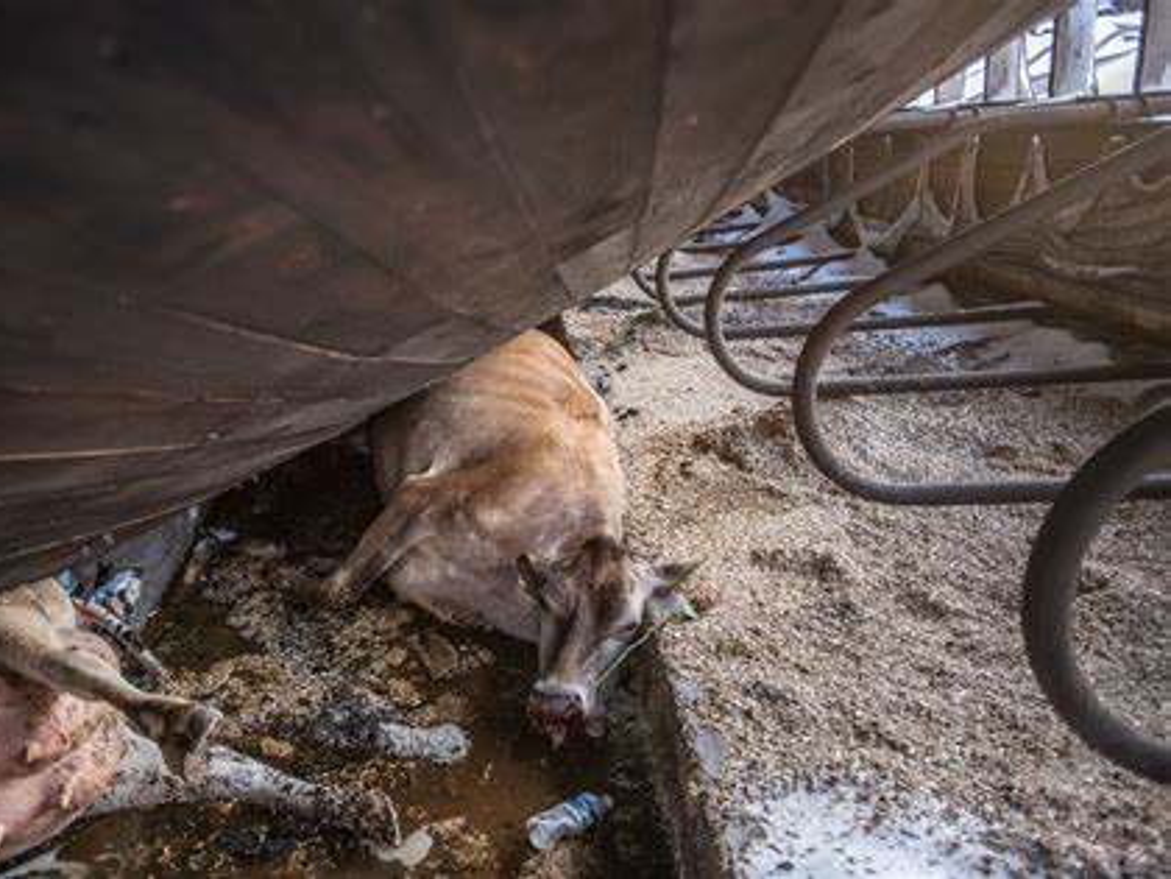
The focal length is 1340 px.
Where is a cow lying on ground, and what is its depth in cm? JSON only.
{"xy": [511, 520], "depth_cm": 372.9}
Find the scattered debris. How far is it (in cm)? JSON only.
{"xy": [567, 819], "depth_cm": 265.2}
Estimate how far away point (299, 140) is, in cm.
124.8
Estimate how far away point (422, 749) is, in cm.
290.5
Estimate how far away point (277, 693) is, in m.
3.122
